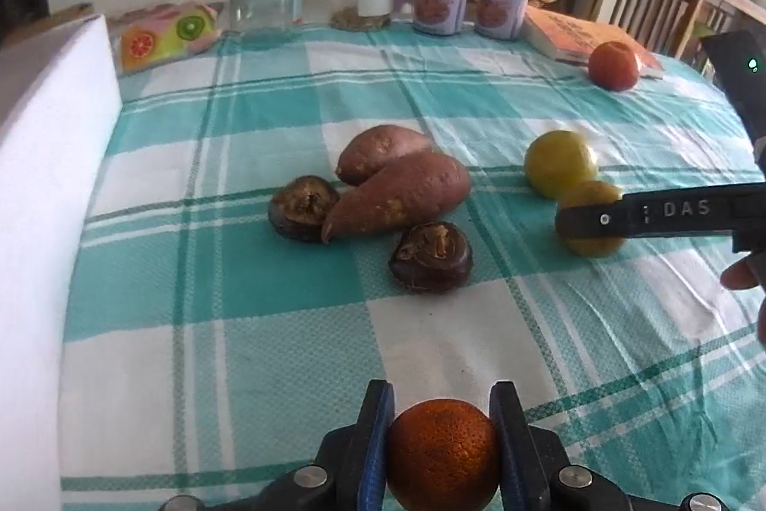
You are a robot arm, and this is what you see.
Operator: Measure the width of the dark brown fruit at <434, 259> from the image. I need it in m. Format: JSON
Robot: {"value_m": 0.042}
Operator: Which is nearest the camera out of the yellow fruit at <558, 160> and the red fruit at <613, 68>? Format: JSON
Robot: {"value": "yellow fruit"}
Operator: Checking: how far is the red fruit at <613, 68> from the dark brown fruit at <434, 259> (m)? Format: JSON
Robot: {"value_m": 0.393}
